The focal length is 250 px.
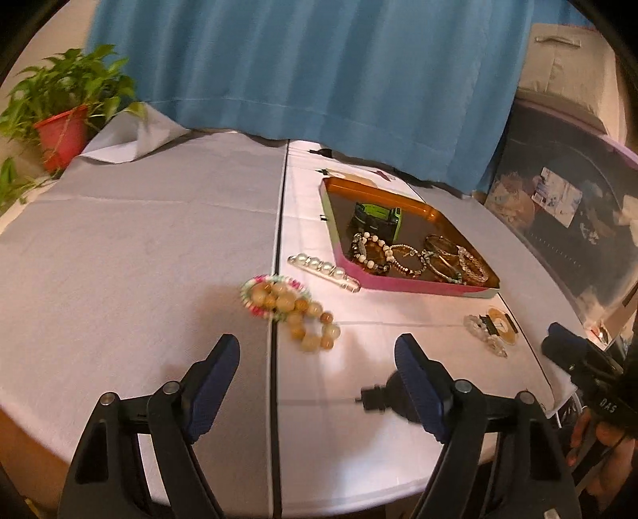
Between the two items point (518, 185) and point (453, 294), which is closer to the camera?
point (453, 294)

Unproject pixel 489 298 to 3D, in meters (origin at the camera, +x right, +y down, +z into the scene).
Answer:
(0.242, 0.039, 0.281)

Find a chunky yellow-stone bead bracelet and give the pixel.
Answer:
(307, 319)

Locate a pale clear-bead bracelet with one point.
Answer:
[473, 266]

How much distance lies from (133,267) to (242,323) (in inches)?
4.82

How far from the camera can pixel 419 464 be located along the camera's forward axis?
11.4 centimetres

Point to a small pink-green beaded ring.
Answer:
(256, 311)

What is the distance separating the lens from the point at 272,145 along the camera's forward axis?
571 mm

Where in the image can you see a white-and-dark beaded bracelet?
(369, 254)

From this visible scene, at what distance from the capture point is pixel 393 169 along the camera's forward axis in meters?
0.652

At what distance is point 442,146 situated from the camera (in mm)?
520

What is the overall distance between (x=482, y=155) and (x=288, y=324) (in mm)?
750

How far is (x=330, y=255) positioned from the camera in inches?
10.45

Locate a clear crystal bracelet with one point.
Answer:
[485, 335]

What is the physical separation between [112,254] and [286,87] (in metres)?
0.509

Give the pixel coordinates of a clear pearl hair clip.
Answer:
(323, 266)

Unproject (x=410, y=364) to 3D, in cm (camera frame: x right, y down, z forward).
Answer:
(3.7, 3.8, 8.8)

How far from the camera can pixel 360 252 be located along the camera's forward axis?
0.905 ft

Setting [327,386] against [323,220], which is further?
[323,220]

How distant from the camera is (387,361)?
17.6 centimetres

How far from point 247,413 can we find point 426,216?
46.3 cm

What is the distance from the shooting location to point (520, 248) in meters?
0.483

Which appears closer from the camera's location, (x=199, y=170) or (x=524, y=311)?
(x=524, y=311)
